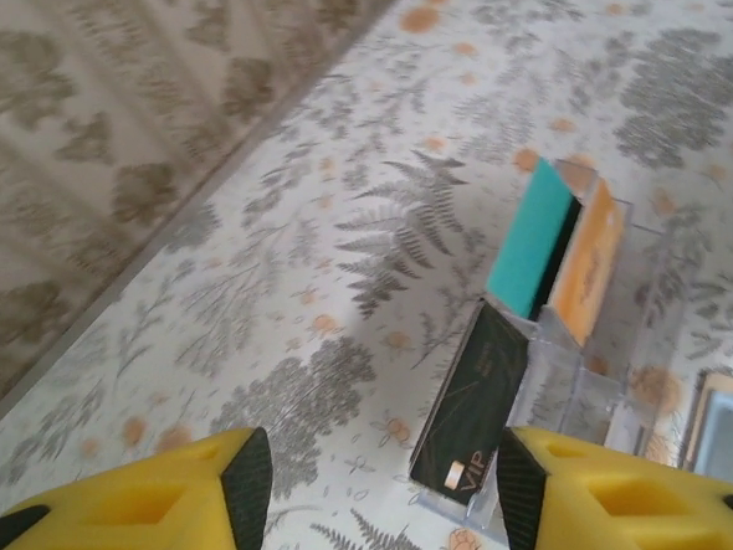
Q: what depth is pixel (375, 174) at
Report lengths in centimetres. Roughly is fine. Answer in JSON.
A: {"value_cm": 42}
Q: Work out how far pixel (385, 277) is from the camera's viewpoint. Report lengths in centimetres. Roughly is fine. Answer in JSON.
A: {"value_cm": 38}
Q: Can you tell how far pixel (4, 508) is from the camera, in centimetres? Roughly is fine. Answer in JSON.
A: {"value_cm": 37}
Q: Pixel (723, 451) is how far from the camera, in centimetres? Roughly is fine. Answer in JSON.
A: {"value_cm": 27}
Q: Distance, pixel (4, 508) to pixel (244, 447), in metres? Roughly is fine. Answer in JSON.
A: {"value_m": 0.41}
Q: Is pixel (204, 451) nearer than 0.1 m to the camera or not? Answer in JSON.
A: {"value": true}
